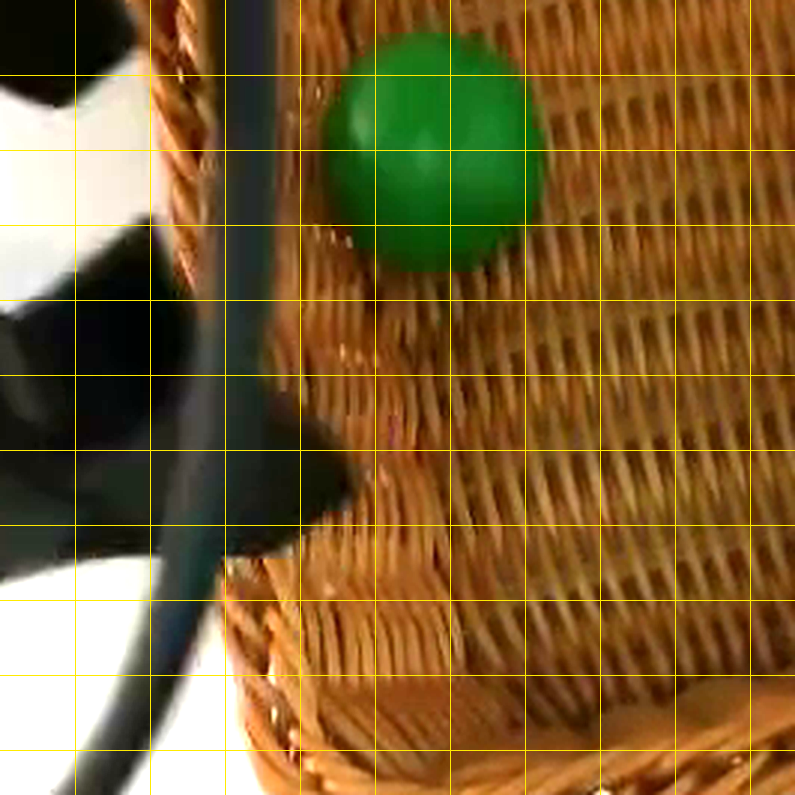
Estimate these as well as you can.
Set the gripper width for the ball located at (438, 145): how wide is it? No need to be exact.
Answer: 0.04 m
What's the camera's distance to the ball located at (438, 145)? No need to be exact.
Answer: 0.34 m
